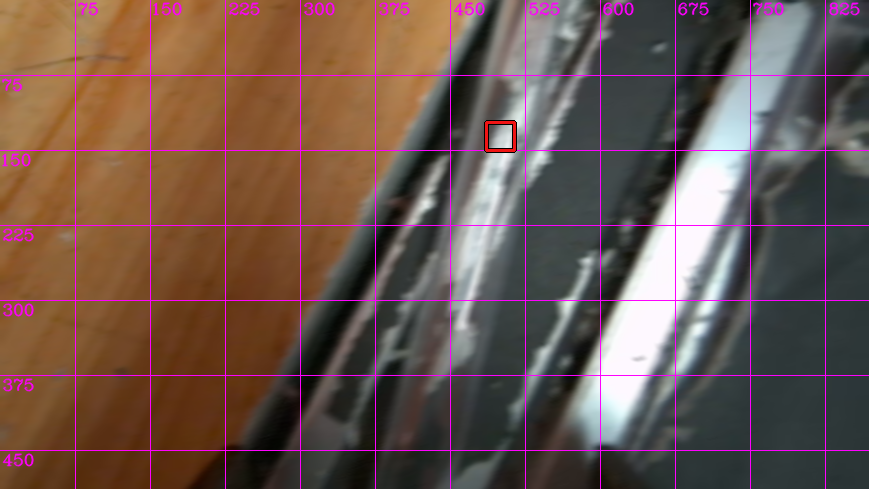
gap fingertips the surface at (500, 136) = 65 mm
